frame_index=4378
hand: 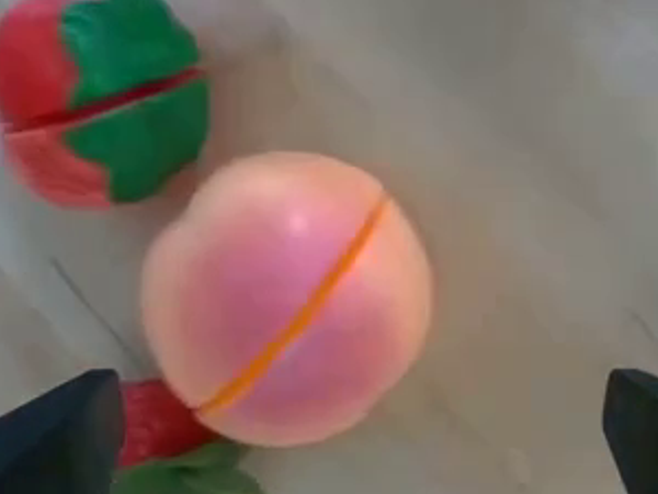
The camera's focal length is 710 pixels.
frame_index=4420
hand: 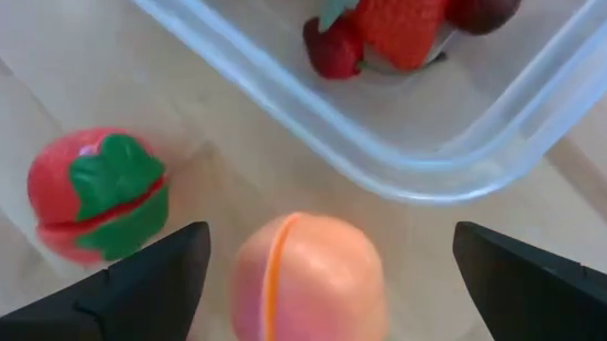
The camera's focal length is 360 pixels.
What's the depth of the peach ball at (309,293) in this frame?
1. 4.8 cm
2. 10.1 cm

2

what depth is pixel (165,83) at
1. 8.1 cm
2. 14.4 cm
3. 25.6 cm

2

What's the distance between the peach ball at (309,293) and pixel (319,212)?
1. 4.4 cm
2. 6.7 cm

1

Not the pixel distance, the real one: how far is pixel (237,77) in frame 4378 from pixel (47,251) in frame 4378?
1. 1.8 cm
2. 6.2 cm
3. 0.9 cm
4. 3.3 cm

2

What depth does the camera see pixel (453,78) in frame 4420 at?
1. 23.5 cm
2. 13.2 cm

2

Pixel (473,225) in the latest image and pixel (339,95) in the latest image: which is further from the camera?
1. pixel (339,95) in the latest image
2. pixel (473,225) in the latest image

1

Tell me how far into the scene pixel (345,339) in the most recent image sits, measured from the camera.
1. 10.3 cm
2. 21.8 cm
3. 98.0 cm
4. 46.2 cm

1

